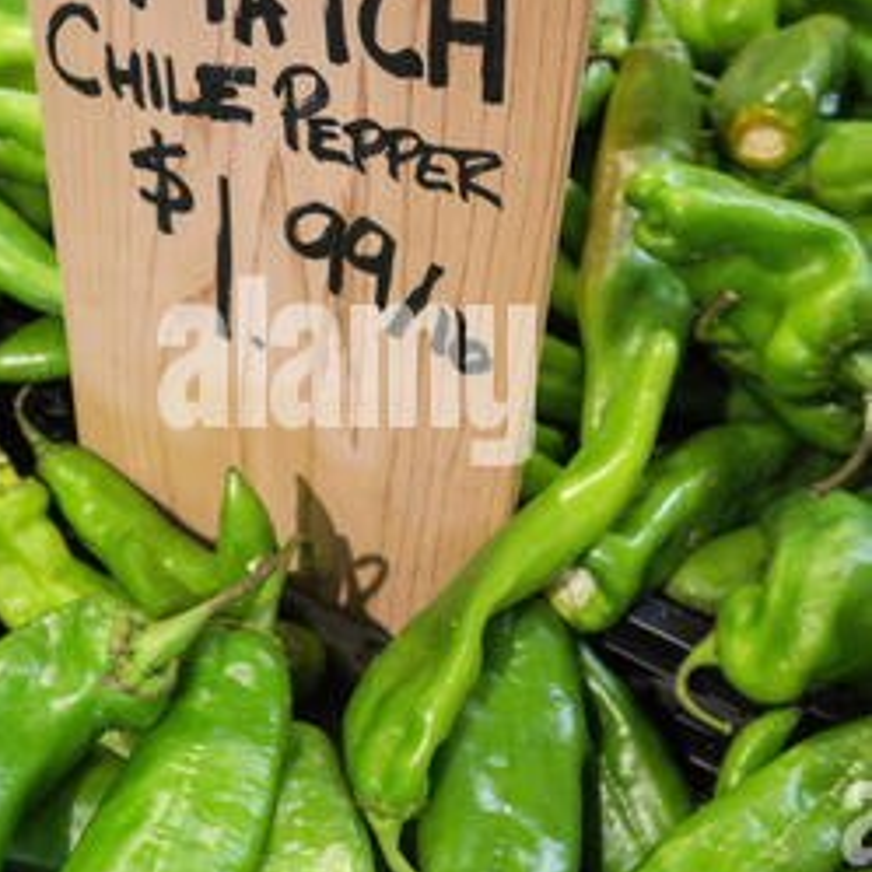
* **the green chile pepper located at (576, 499) depth (centimeters):** 51.1
* **the spot at pixel (285, 828) depth (centimeters):** 46.9
* **the pepper stem located at (187, 625) depth (centimeters):** 46.6
* **the spot at pixel (120, 110) depth (centimeters):** 49.1
